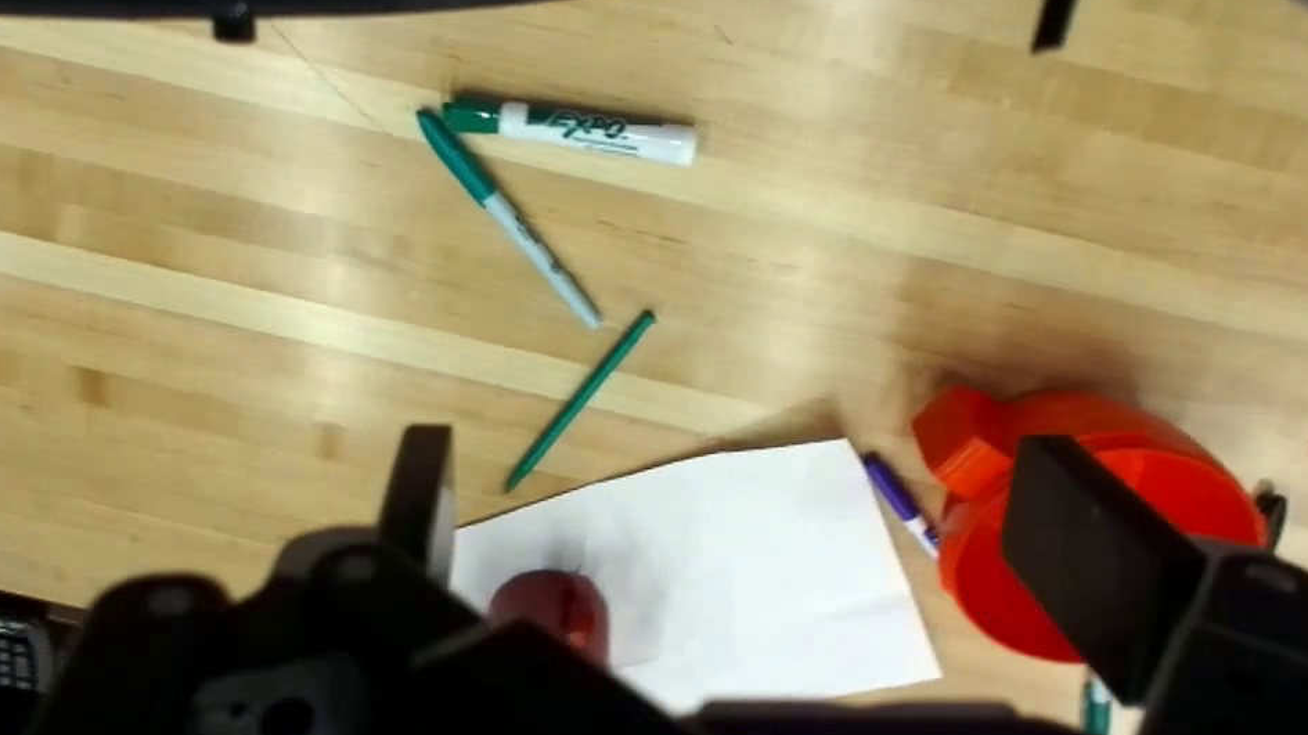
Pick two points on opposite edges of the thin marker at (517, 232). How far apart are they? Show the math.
Actual size ~ 14.2 cm
Endpoints: (418, 111), (595, 327)
Size in pixels = sqrt((595 - 418)**2 + (327 - 111)**2) = 279 px
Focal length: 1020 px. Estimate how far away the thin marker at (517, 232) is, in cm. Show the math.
Depth = focal length * actual size / size in pixels = 1020 * 14.2 / 279 = 51.9 cm
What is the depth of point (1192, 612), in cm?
10.3
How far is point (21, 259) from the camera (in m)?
0.555
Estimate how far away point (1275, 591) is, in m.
0.112
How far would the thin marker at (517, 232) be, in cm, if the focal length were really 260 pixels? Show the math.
Depth = focal length * actual size / size in pixels = 260 * 14.2 / 279 = 13.2 cm
